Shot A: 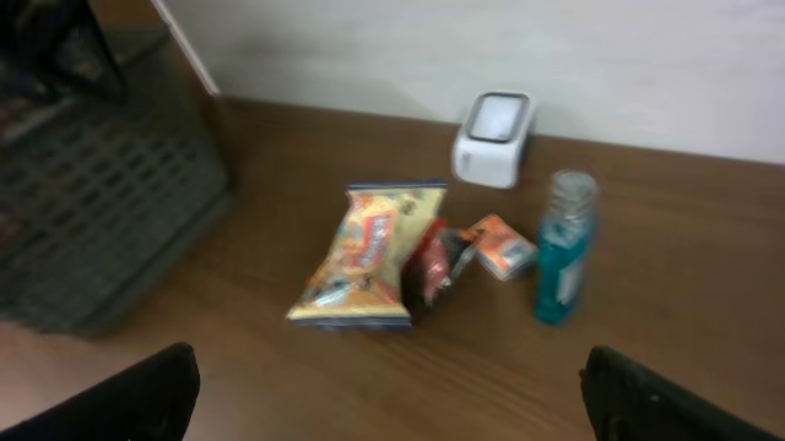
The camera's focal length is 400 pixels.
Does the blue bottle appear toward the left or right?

right

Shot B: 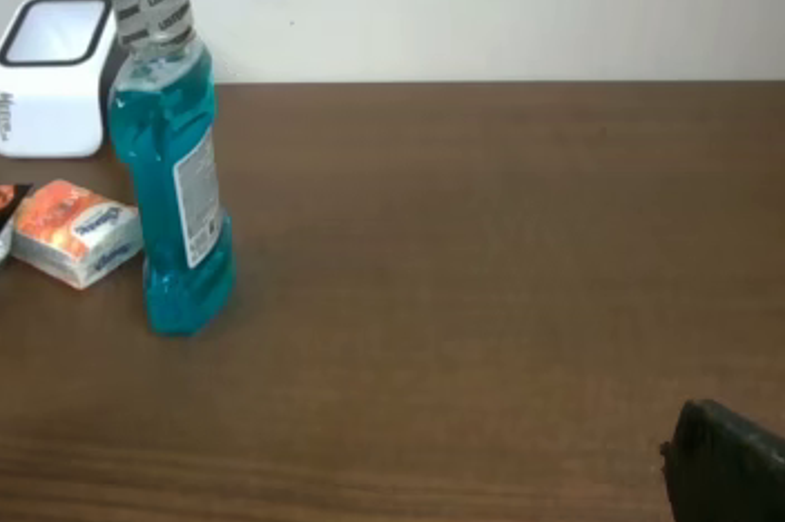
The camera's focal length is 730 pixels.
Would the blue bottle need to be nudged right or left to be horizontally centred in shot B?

right

